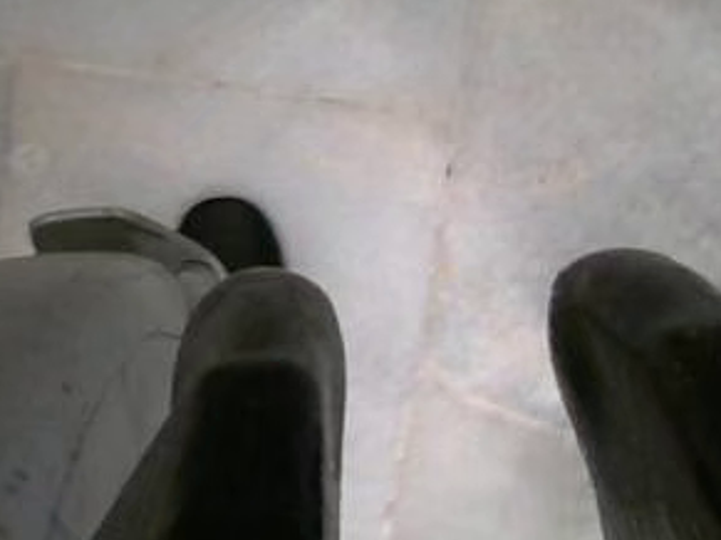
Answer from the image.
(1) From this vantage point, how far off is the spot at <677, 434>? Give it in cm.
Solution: 7.0cm
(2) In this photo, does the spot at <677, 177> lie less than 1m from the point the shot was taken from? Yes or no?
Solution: yes
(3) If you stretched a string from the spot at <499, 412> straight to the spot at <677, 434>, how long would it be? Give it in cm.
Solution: 58.6cm
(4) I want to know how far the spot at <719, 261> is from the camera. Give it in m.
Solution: 0.656m
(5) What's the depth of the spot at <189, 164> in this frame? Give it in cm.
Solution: 62.3cm
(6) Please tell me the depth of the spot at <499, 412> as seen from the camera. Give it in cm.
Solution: 64.7cm
